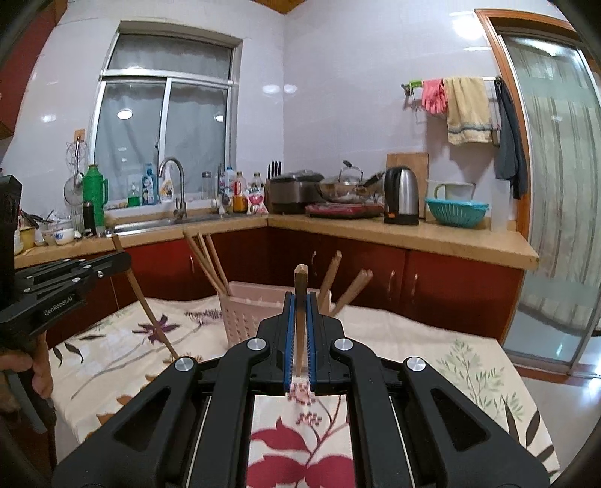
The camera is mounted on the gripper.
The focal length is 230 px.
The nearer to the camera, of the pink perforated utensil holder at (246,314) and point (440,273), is the pink perforated utensil holder at (246,314).
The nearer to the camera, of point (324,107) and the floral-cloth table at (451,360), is the floral-cloth table at (451,360).
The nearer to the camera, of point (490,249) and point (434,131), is point (490,249).
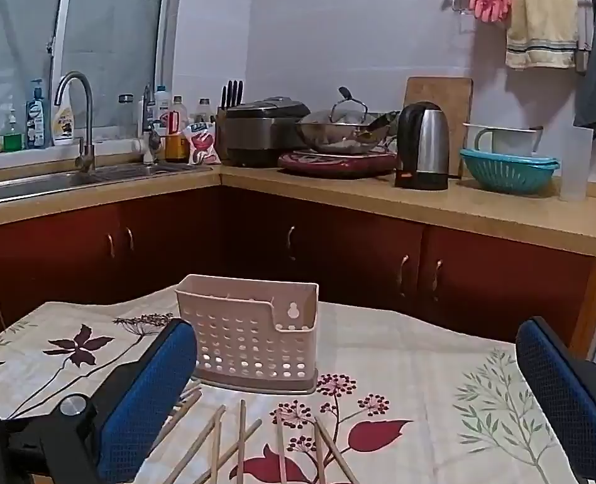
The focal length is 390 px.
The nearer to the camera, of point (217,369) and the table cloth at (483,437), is the table cloth at (483,437).
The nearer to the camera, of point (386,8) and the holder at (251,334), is the holder at (251,334).
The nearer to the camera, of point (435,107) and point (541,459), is point (541,459).
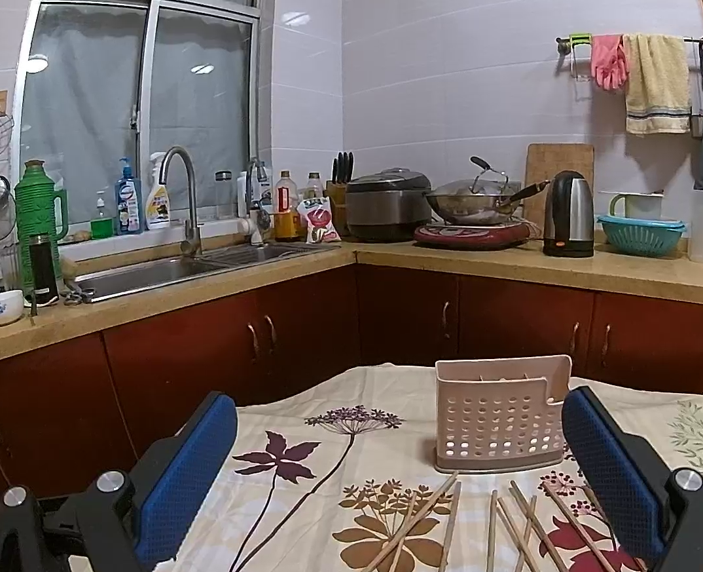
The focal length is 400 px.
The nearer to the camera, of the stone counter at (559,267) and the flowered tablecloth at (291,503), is the flowered tablecloth.
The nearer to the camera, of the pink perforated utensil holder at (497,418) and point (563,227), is the pink perforated utensil holder at (497,418).
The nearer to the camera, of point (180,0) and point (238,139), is point (180,0).
